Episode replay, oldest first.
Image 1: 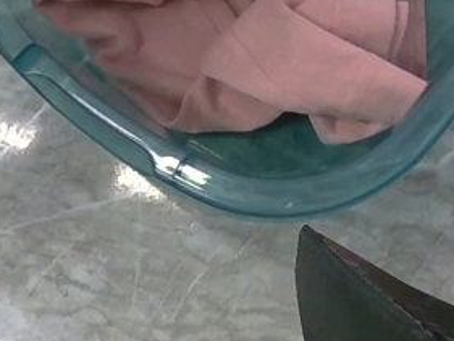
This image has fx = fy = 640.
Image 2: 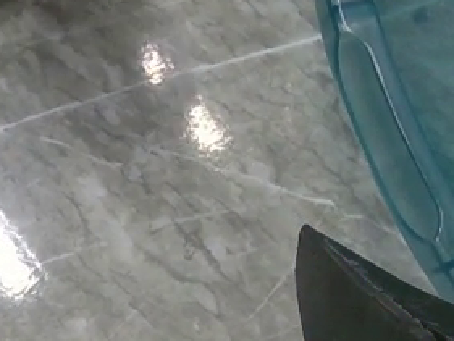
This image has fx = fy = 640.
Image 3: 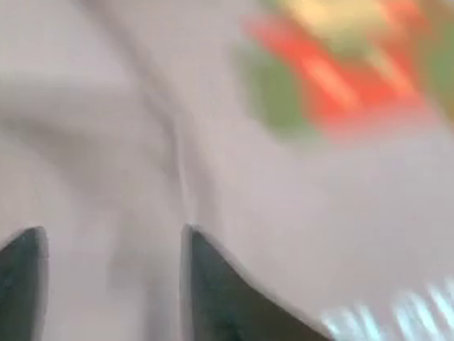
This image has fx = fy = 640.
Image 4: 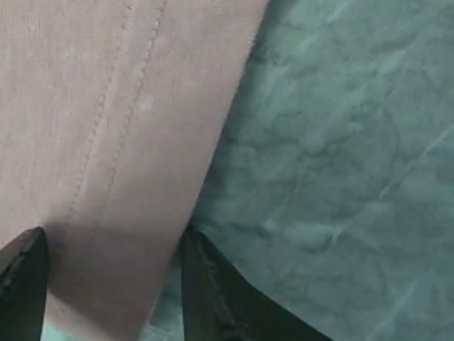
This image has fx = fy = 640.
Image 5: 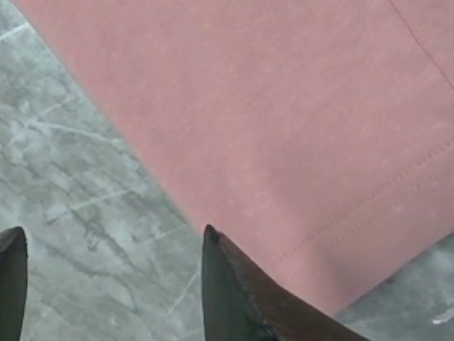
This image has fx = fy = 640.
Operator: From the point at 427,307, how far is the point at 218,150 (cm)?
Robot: 9.1 centimeters
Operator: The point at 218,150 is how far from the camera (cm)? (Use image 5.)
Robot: 23.4 centimeters
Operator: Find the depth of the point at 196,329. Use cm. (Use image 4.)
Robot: 11.5 centimeters
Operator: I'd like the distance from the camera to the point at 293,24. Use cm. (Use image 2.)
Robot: 33.5 centimeters
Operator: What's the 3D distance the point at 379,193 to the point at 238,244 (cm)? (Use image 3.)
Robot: 5.5 centimeters
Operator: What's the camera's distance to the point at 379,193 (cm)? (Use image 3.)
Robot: 24.3 centimeters
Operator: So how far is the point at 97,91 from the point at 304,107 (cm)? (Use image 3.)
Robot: 7.5 centimeters
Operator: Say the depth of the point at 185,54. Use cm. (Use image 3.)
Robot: 22.9 centimeters
